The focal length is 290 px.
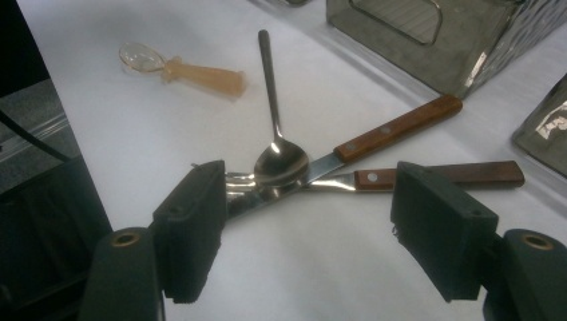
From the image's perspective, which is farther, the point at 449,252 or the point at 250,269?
the point at 250,269

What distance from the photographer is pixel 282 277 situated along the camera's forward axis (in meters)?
0.16

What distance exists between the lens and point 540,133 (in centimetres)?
17.1

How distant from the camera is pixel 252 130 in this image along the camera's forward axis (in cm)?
22.2

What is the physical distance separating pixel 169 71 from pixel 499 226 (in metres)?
0.27

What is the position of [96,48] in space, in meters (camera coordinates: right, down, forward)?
(-0.195, -0.117, 0.302)

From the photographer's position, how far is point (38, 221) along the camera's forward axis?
0.823ft

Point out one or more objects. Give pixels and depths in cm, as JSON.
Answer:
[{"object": "spoon", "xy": [280, 159], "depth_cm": 17.6}]

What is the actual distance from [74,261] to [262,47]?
243mm

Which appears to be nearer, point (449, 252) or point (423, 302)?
point (449, 252)

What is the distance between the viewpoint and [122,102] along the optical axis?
0.835 ft

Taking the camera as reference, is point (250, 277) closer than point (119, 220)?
Yes

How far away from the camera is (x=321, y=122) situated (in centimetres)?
21.9

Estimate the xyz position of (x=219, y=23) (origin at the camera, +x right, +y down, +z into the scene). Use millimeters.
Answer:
(-66, -144, 304)

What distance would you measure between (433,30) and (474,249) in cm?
17.5

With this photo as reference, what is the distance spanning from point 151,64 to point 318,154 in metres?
0.19

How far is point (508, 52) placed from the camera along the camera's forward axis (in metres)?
0.20

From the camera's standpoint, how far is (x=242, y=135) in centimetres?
22.0
